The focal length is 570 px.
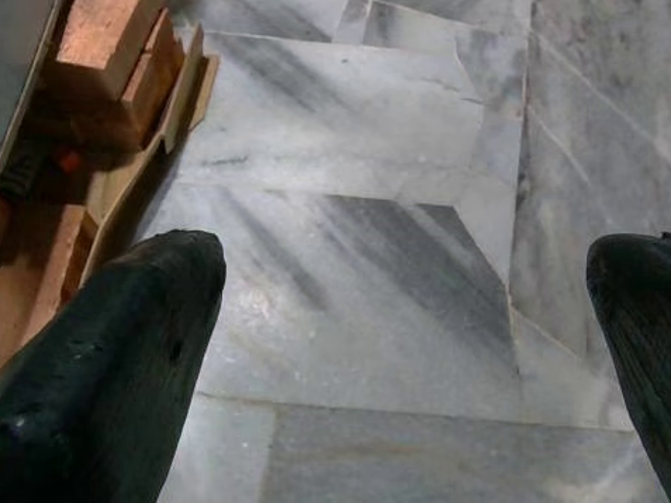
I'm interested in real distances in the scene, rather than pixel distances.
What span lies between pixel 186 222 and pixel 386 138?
0.34 meters

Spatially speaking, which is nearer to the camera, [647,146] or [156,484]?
[156,484]

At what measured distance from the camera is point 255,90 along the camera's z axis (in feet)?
3.10

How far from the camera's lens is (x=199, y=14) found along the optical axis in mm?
1005

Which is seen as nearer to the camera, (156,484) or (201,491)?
(156,484)

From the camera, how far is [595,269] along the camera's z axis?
9.6 cm

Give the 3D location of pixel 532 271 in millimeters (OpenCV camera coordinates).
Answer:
(298, 30, 843)

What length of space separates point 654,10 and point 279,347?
3.252ft

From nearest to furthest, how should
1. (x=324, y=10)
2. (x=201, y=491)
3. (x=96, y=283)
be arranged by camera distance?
(x=96, y=283) < (x=201, y=491) < (x=324, y=10)

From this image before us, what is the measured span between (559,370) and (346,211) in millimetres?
381

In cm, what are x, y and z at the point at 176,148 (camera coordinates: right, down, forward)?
(-24.8, -16.3, 89.0)

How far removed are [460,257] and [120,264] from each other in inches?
31.35

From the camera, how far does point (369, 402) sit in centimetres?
75.7

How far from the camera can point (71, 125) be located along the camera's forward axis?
0.83 meters

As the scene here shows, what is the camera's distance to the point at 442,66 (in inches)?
38.82

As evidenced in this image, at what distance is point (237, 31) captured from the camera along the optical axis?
39.08 inches

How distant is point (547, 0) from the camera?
1.07 meters

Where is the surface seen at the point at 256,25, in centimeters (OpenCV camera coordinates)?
(-14.1, -40.7, 100.2)

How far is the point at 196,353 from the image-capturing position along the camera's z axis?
92mm

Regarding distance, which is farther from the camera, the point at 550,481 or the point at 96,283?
the point at 550,481

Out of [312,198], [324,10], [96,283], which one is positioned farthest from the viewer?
[324,10]

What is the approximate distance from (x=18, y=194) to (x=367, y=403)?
1.890 feet

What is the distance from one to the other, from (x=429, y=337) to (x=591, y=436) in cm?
24.9
